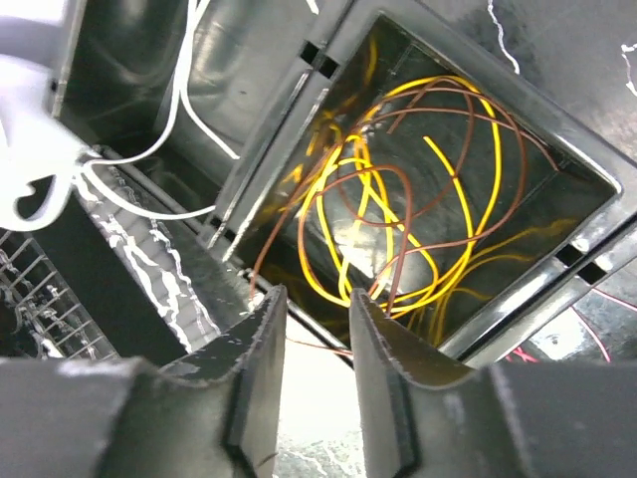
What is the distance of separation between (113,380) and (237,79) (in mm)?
244

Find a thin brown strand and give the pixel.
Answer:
[325,348]

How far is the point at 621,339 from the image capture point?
21.3 centimetres

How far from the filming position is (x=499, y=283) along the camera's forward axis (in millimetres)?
161

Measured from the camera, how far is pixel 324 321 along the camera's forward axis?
0.237 metres

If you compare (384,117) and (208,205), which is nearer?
(384,117)

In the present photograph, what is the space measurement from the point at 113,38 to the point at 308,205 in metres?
0.142

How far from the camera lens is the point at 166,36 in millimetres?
239

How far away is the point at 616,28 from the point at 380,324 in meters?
0.181

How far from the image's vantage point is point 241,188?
179mm

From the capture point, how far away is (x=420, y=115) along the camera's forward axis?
0.695 ft

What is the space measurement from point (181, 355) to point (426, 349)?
10.60 inches

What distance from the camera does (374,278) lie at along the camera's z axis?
25.4 cm

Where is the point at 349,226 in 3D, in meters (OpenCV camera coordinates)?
(0.017, -0.011, 0.249)

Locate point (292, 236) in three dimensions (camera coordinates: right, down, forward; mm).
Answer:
(-20, -5, 263)

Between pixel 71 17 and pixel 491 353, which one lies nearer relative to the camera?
pixel 491 353

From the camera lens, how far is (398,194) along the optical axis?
230 mm

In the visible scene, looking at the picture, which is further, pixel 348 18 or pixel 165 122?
pixel 165 122
